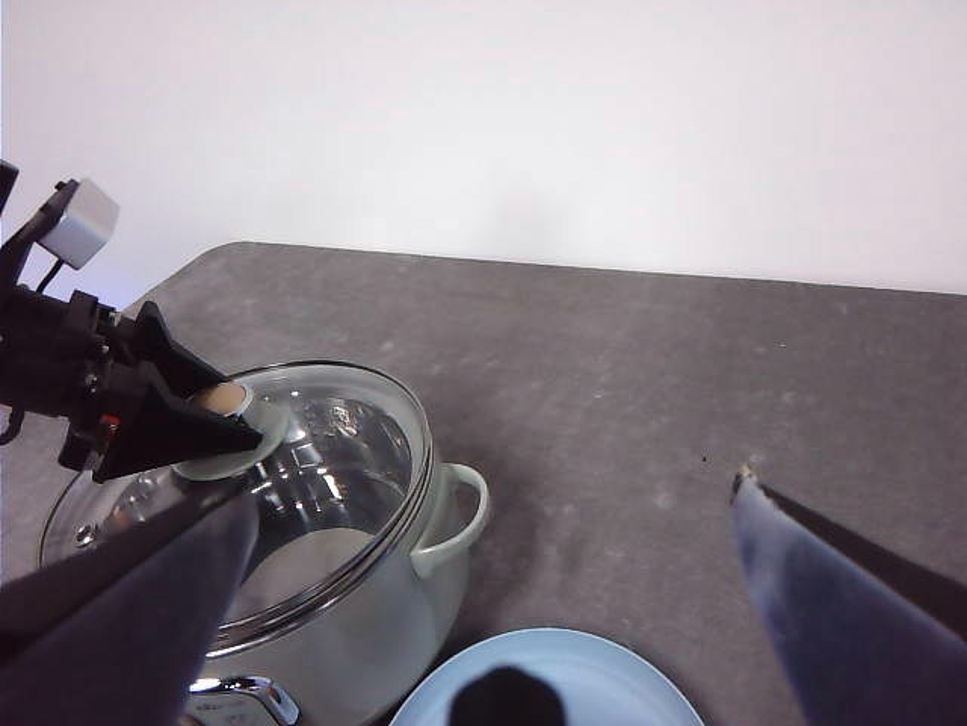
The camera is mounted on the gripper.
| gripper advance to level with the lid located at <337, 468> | 0.34 m. |
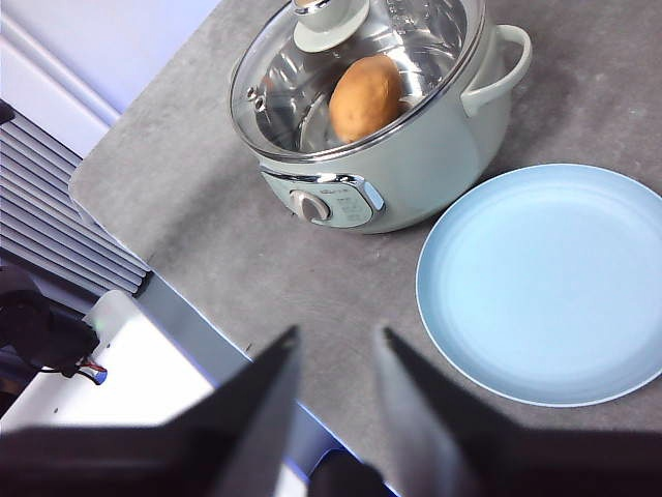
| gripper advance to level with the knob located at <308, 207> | 0.27 m. |
